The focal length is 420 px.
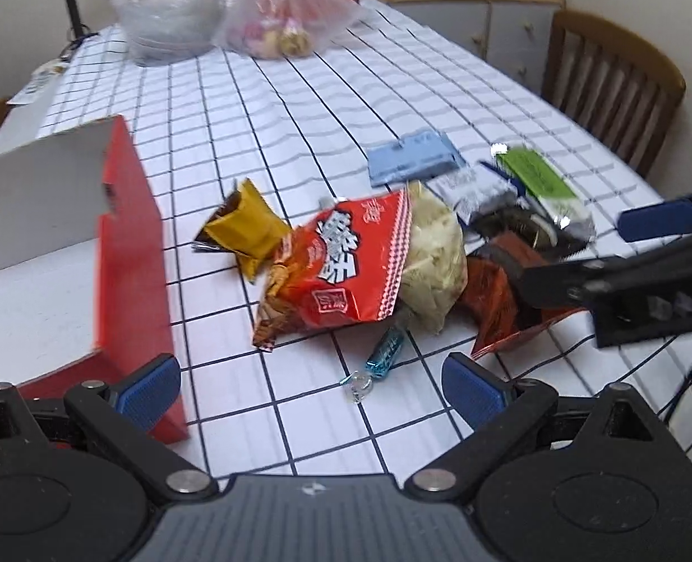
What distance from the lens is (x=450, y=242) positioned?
23.8 centimetres

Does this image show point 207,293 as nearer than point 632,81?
Yes

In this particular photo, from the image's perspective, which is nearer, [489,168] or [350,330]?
[350,330]

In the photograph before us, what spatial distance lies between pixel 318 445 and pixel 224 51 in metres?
0.631

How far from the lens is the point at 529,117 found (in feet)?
1.489

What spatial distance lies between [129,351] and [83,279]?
0.177m

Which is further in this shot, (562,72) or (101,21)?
(562,72)

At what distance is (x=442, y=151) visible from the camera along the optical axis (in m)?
0.361

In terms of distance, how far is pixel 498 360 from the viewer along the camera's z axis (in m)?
0.256

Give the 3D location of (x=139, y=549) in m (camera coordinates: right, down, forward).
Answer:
(-0.026, 0.037, 0.042)

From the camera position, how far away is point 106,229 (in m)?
0.184

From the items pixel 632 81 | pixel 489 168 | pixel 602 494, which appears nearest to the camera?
pixel 602 494

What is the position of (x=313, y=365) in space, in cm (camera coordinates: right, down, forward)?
(-2.0, 5.3, 25.7)

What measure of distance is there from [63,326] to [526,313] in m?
0.322

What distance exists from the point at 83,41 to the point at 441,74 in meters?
0.748

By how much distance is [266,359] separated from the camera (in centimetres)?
26.0

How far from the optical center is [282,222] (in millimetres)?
315

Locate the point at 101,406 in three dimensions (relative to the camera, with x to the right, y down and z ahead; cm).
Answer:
(-5.3, 2.8, 7.8)

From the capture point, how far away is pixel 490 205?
323 millimetres

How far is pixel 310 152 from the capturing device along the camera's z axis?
0.398 metres

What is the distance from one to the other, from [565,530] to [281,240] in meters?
0.279

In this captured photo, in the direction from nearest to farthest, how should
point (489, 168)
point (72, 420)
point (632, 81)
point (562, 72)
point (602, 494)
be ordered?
point (602, 494) < point (72, 420) < point (489, 168) < point (632, 81) < point (562, 72)

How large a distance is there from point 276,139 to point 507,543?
42.5cm
